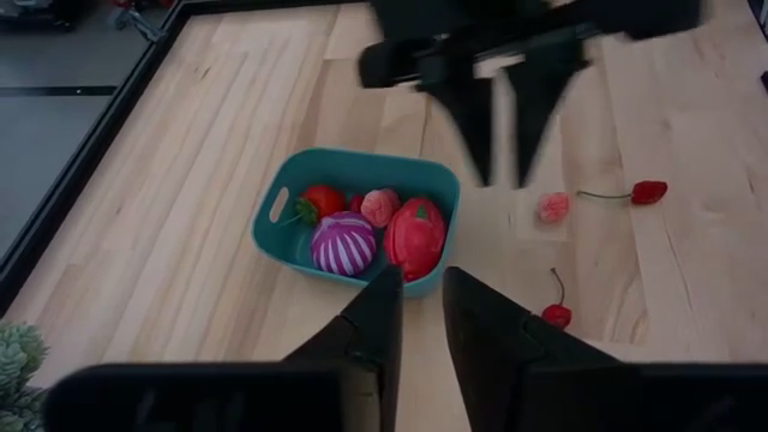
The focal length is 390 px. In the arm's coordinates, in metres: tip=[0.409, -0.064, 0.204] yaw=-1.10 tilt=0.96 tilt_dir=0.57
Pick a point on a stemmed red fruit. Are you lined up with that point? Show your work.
Stemmed red fruit: at (649, 191)
Going straight down, the gripper lands at: (440, 409)
Offset right in the picture ~ 0.187 m
Offset up in the picture ~ 0.158 m
Picture right, in the arm's axes = (cos(yaw), sin(yaw)) = (cos(-1.10), sin(-1.10)) = (0.454, -0.891)
Picture up, in the arm's axes = (-sin(yaw), cos(yaw)) = (0.891, 0.454)
Move = offset right * picture right + offset up * picture up = 0.187 * (0.454, -0.891) + 0.158 * (0.891, 0.454) = (0.226, -0.095) m
Goal = tip + move = (0.409, -0.064) + (0.226, -0.095) = (0.635, -0.159) m
Distance to move = sqrt(0.226**2 + (-0.095)**2) = 0.245 m
Lined up (within 0.02 m)? 0.245 >= 0.02, so no
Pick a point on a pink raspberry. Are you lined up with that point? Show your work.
Pink raspberry: at (552, 207)
Going straight down, the gripper lands at: (440, 409)
Offset right in the picture ~ 0.105 m
Offset up in the picture ~ 0.150 m
Picture right, in the arm's axes = (cos(yaw), sin(yaw)) = (cos(-1.10), sin(-1.10)) = (0.454, -0.891)
Picture up, in the arm's axes = (-sin(yaw), cos(yaw)) = (0.891, 0.454)
Move = offset right * picture right + offset up * picture up = 0.105 * (0.454, -0.891) + 0.150 * (0.891, 0.454) = (0.181, -0.025) m
Goal = tip + move = (0.409, -0.064) + (0.181, -0.025) = (0.590, -0.089) m
Distance to move = sqrt(0.181**2 + (-0.025)**2) = 0.183 m
Lined up (within 0.02 m)? 0.183 >= 0.02, so no
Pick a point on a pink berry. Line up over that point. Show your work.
Pink berry: at (381, 207)
Going straight down, the gripper lands at: (440, 409)
Offset right in the picture ~ -0.037 m
Offset up in the picture ~ 0.149 m
Picture right, in the arm's axes = (cos(yaw), sin(yaw)) = (cos(-1.10), sin(-1.10)) = (0.454, -0.891)
Picture up, in the arm's axes = (-sin(yaw), cos(yaw)) = (0.891, 0.454)
Move = offset right * picture right + offset up * picture up = -0.037 * (0.454, -0.891) + 0.149 * (0.891, 0.454) = (0.116, 0.101) m
Goal = tip + move = (0.409, -0.064) + (0.116, 0.101) = (0.525, 0.037) m
Distance to move = sqrt(0.116**2 + 0.101**2) = 0.154 m
Lined up before moving (within 0.02 m)? 0.154 >= 0.02, so no
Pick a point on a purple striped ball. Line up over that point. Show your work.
Purple striped ball: at (345, 244)
Going straight down, the gripper lands at: (440, 409)
Offset right in the picture ~ -0.065 m
Offset up in the picture ~ 0.113 m
Picture right, in the arm's axes = (cos(yaw), sin(yaw)) = (cos(-1.10), sin(-1.10)) = (0.454, -0.891)
Picture up, in the arm's axes = (-sin(yaw), cos(yaw)) = (0.891, 0.454)
Move = offset right * picture right + offset up * picture up = -0.065 * (0.454, -0.891) + 0.113 * (0.891, 0.454) = (0.071, 0.109) m
Goal = tip + move = (0.409, -0.064) + (0.071, 0.109) = (0.480, 0.045) m
Distance to move = sqrt(0.071**2 + 0.109**2) = 0.130 m
Lined up before moving (within 0.02 m)? 0.130 >= 0.02, so no
